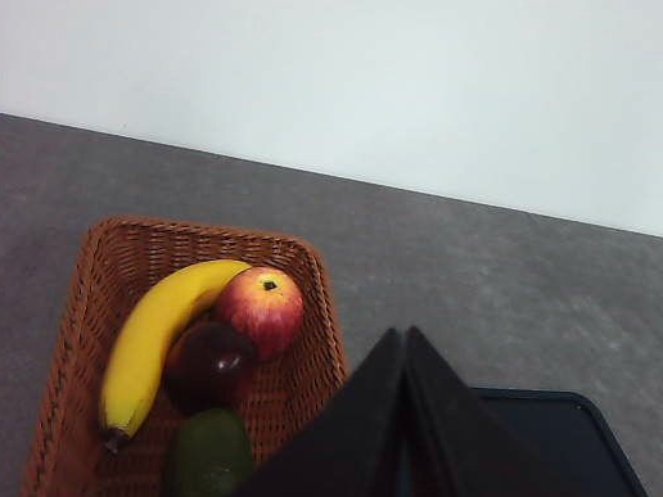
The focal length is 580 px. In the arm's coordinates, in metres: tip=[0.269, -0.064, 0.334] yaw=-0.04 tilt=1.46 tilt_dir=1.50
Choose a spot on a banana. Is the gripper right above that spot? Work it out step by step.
Banana: at (150, 334)
Going straight down, the gripper lands: below the picture
Gap right in the picture ~ -0.114 m
Gap up in the picture ~ 0.239 m
Picture right, in the arm's axes = (cos(yaw), sin(yaw)) = (cos(-0.04), sin(-0.04)) = (0.999, -0.040)
Picture up, in the arm's axes = (-sin(yaw), cos(yaw)) = (0.040, 0.999)
Move = gap right * picture right + gap up * picture up = -0.114 * (0.999, -0.040) + 0.239 * (0.040, 0.999) = (-0.104, 0.243) m
New position = tip + move = (0.269, -0.064) + (-0.104, 0.243) = (0.165, 0.179) m
Distance to move = sqrt((-0.104)**2 + 0.243**2) = 0.264 m
Lined up (within 0.02 m)? 0.264 >= 0.02, so no
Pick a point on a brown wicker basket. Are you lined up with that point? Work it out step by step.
Brown wicker basket: at (306, 320)
Going straight down, the gripper lands: below the picture
Gap right in the picture ~ -0.007 m
Gap up in the picture ~ 0.308 m
Picture right, in the arm's axes = (cos(yaw), sin(yaw)) = (cos(-0.04), sin(-0.04)) = (0.999, -0.040)
Picture up, in the arm's axes = (-sin(yaw), cos(yaw)) = (0.040, 0.999)
Move = gap right * picture right + gap up * picture up = -0.007 * (0.999, -0.040) + 0.308 * (0.040, 0.999) = (0.005, 0.308) m
New position = tip + move = (0.269, -0.064) + (0.005, 0.308) = (0.274, 0.244) m
Distance to move = sqrt(0.005**2 + 0.308**2) = 0.308 m
Lined up (within 0.02 m)? 0.308 >= 0.02, so no
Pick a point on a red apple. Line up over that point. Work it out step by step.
Red apple: at (262, 310)
Going straight down, the gripper lands: below the picture
Gap right in the picture ~ -0.044 m
Gap up in the picture ~ 0.270 m
Picture right, in the arm's axes = (cos(yaw), sin(yaw)) = (cos(-0.04), sin(-0.04)) = (0.999, -0.040)
Picture up, in the arm's axes = (-sin(yaw), cos(yaw)) = (0.040, 0.999)
Move = gap right * picture right + gap up * picture up = -0.044 * (0.999, -0.040) + 0.270 * (0.040, 0.999) = (-0.033, 0.271) m
New position = tip + move = (0.269, -0.064) + (-0.033, 0.271) = (0.236, 0.207) m
Distance to move = sqrt((-0.033)**2 + 0.271**2) = 0.273 m
Lined up to begin with (within 0.02 m)? 0.273 >= 0.02, so no
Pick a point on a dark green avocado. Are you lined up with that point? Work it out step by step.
Dark green avocado: at (208, 456)
Going straight down, the gripper lands: below the picture
Gap right in the picture ~ -0.045 m
Gap up in the picture ~ 0.147 m
Picture right, in the arm's axes = (cos(yaw), sin(yaw)) = (cos(-0.04), sin(-0.04)) = (0.999, -0.040)
Picture up, in the arm's axes = (-sin(yaw), cos(yaw)) = (0.040, 0.999)
Move = gap right * picture right + gap up * picture up = -0.045 * (0.999, -0.040) + 0.147 * (0.040, 0.999) = (-0.039, 0.149) m
New position = tip + move = (0.269, -0.064) + (-0.039, 0.149) = (0.230, 0.085) m
Distance to move = sqrt((-0.039)**2 + 0.149**2) = 0.154 m
Lined up (within 0.02 m)? 0.154 >= 0.02, so no
